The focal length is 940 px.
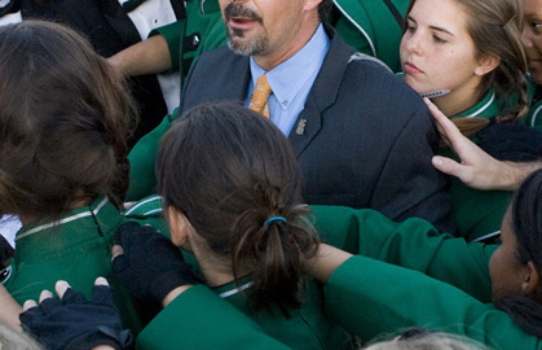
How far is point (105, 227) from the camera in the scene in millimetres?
2475

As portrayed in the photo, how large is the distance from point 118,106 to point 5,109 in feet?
1.01

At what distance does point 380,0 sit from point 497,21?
970 mm

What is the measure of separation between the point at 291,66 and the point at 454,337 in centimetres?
163

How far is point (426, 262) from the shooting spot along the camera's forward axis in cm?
261

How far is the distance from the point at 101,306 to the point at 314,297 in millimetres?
628

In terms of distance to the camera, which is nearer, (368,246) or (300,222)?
(300,222)

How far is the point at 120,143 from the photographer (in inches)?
101

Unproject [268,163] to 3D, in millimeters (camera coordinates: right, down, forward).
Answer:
(-5, -26, 2143)

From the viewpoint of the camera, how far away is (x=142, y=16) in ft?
14.3

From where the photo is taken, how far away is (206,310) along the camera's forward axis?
6.87ft

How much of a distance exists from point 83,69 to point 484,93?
1515 millimetres

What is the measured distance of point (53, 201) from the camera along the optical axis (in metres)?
2.41

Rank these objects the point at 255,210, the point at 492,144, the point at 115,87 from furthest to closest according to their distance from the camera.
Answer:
the point at 492,144, the point at 115,87, the point at 255,210

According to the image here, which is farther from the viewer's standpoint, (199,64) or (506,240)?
(199,64)

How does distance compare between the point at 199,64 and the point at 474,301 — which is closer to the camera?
the point at 474,301

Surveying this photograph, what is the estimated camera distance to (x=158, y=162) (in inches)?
89.4

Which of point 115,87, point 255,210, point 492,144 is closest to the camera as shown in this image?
point 255,210

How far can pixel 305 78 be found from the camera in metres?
3.08

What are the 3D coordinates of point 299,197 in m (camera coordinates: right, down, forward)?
(0.07, 0.05, 2.23)

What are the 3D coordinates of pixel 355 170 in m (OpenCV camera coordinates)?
(0.26, -0.02, 2.88)

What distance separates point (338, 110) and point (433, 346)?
1.47 m

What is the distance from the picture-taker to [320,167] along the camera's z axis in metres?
2.90
